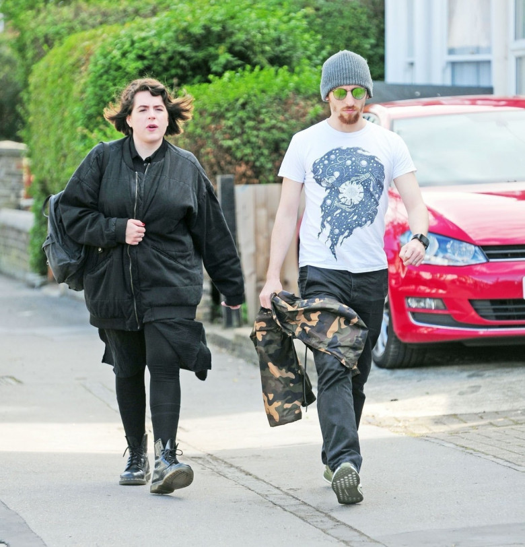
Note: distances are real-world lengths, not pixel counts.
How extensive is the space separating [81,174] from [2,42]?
37.4 metres

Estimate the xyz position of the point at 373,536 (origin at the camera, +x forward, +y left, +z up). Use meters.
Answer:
(6.74, -0.40, -0.95)

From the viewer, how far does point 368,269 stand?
25.1 ft

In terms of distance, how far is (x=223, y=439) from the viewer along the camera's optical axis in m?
10.4

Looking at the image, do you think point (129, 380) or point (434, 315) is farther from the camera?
point (434, 315)

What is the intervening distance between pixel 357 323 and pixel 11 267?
82.7ft

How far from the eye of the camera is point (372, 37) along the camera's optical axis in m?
25.3

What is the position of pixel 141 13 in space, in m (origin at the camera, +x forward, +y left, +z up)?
(24.14, 1.58, 3.38)

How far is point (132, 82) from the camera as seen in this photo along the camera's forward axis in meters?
8.25

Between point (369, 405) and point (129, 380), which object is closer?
point (129, 380)

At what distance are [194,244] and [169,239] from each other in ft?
1.03

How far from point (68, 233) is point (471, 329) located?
14.0ft

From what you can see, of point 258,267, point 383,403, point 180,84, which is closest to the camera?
point 383,403

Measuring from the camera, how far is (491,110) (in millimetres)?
13683

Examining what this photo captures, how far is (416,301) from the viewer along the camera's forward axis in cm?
1186

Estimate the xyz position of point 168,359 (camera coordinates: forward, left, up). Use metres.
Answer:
(7.94, 0.40, -0.37)

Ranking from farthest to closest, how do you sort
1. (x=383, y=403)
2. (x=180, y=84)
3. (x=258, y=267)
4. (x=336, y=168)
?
1. (x=180, y=84)
2. (x=258, y=267)
3. (x=383, y=403)
4. (x=336, y=168)

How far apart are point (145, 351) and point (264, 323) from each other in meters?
0.69

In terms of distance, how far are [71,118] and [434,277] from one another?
435 inches

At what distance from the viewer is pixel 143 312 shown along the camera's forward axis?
7889mm

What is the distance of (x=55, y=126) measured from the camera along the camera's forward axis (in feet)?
78.2

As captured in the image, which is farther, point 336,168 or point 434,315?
point 434,315

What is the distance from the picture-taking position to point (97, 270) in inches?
316
